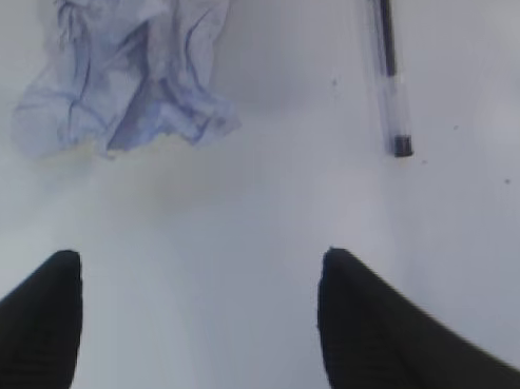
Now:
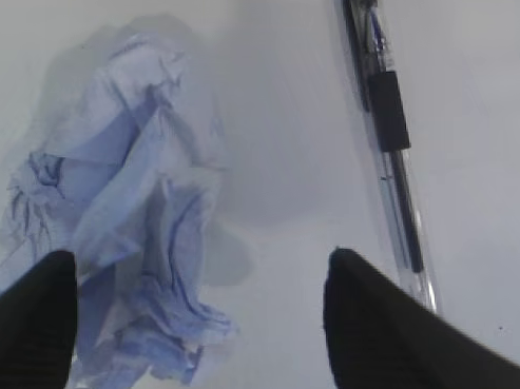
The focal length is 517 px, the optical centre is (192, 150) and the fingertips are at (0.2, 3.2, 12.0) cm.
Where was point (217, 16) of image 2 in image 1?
out of view
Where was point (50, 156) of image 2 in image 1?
out of view
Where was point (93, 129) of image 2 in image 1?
out of view
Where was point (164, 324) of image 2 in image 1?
[178, 96]
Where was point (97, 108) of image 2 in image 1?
out of view
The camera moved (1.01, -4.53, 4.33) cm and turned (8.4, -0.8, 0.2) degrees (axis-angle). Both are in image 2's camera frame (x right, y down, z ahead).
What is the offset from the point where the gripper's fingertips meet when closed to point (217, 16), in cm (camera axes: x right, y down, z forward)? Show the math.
In image 1: out of view, so can't triangulate
Depth ≈ 19.6 cm
Right of the camera = (x − centre x) × depth / focal length = (217 − 192) × 19.6 / 517 = 0.9 cm
Down from the camera = (y − centre y) × depth / focal length = (16 − 150) × 19.6 / 517 = -5.1 cm
Offset = (right, down, depth) − fingertips = (0.9, -5.1, 19.6) − (0.2, 3.2, 12.0) = (0.7, -8.3, 7.6) cm
Would the fingertips close on that exact spot? no
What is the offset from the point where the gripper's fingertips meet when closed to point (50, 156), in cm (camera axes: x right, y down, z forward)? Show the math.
In image 1: out of view, so can't triangulate
Depth ≈ 17.3 cm
Right of the camera = (x − centre x) × depth / focal length = (50 − 192) × 17.3 / 517 = -4.8 cm
Down from the camera = (y − centre y) × depth / focal length = (156 − 150) × 17.3 / 517 = 0.2 cm
Offset = (right, down, depth) − fingertips = (-4.8, 0.2, 17.3) − (0.2, 3.2, 12.0) = (-5.0, -3.0, 5.3) cm
Would the fingertips close on that exact spot? no
